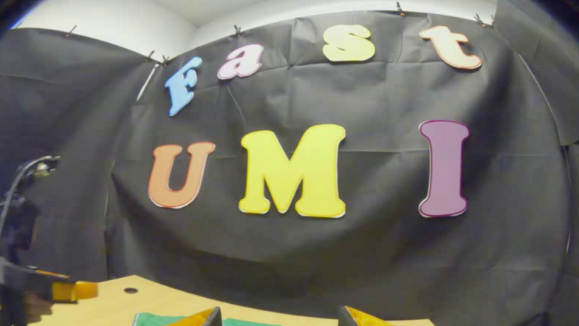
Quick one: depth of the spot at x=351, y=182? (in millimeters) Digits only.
650
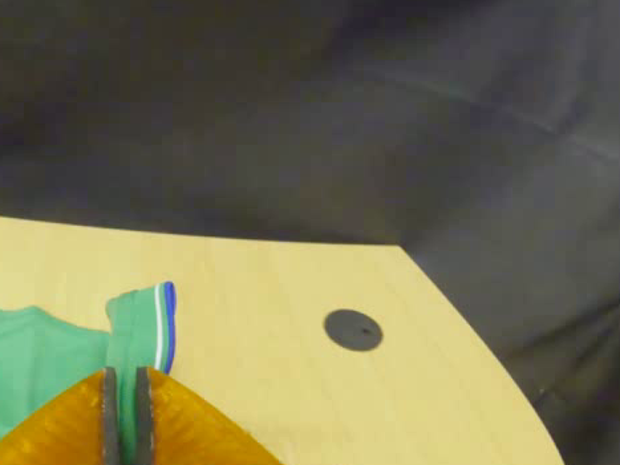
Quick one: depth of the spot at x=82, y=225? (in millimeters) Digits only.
397
